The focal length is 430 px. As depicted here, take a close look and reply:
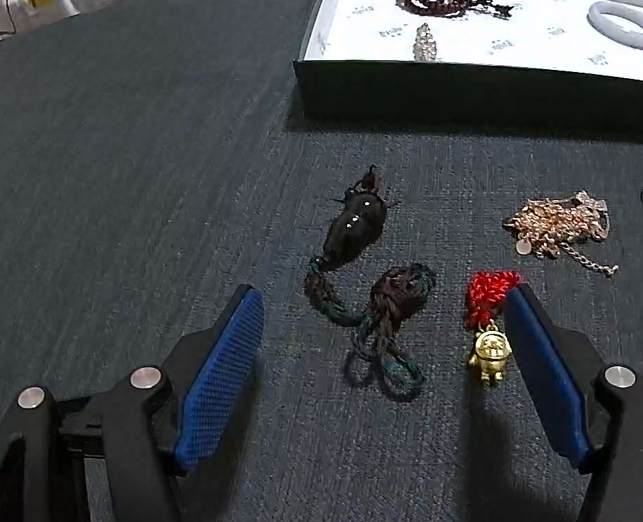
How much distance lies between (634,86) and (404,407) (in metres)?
0.187

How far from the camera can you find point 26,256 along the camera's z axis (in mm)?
184

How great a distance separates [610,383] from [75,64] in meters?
0.393

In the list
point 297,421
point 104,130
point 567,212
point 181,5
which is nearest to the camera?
point 297,421

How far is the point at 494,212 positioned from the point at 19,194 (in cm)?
26.3

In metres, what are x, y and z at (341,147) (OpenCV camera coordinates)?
(0.009, -0.054, 0.200)

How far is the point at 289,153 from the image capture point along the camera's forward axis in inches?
7.95

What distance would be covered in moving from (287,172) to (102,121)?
14.0 centimetres

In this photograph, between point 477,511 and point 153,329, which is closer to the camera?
point 477,511

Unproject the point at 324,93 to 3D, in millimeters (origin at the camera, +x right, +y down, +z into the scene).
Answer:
(0, -81, 198)

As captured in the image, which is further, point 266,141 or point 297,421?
point 266,141

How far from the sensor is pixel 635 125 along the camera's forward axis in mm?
180

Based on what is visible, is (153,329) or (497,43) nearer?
(153,329)

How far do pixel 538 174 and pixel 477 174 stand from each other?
0.100 feet

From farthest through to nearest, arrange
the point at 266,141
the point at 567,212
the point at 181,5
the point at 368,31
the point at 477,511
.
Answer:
the point at 181,5, the point at 368,31, the point at 266,141, the point at 567,212, the point at 477,511

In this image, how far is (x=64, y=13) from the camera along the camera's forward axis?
588 mm

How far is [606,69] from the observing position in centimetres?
21.6

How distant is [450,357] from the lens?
0.460ft

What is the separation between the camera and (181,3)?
32.9 centimetres

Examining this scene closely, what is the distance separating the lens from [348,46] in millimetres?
248

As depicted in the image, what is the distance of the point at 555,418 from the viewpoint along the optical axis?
0.076 m

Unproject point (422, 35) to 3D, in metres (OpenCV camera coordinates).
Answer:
(0.061, -0.140, 0.235)
